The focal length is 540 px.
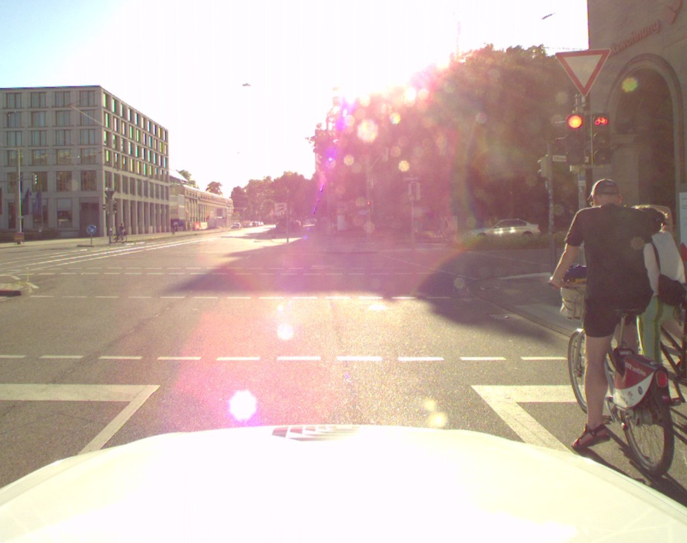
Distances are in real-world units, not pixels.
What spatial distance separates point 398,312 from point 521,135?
1452 inches

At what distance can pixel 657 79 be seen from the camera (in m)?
13.9

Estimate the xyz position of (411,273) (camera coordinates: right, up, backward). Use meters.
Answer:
(1.94, -0.01, -16.56)

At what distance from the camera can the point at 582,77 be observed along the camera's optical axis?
861 cm

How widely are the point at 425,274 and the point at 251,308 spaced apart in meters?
7.32

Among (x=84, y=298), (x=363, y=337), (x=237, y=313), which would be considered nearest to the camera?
(x=363, y=337)

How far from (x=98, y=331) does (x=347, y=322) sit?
12.2 feet

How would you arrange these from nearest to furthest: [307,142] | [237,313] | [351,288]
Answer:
[237,313]
[351,288]
[307,142]

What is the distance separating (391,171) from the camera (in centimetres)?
4398

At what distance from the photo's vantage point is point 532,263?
18.8m

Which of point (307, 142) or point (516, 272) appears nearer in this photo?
point (516, 272)

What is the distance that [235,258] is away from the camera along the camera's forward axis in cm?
2236

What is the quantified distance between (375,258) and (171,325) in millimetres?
14161

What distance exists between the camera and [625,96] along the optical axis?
1343cm

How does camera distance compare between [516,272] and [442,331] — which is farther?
[516,272]

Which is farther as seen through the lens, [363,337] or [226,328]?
[226,328]

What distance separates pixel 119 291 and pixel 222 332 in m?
5.49

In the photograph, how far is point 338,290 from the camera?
40.9 ft

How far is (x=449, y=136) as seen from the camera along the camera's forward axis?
46.0m

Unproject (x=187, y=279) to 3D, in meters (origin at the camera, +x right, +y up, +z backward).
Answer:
(-4.39, -0.20, -14.79)

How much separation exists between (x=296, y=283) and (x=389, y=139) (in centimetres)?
3407

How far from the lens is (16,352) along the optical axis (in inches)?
254

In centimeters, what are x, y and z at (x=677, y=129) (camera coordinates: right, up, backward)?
(670, 287, -1122)
